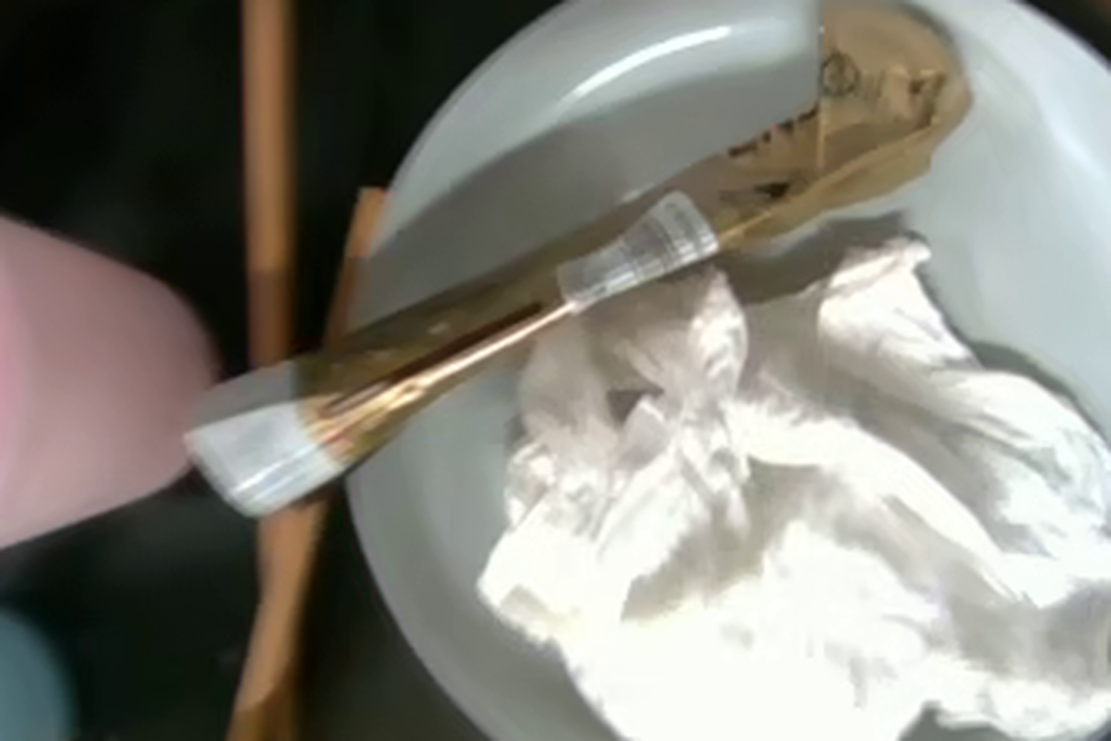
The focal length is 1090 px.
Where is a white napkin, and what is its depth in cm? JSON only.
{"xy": [815, 555], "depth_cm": 19.2}
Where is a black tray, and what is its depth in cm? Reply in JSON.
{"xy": [58, 85], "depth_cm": 27.0}
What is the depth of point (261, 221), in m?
0.244
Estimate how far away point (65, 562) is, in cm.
27.3
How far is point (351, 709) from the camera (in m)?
0.259
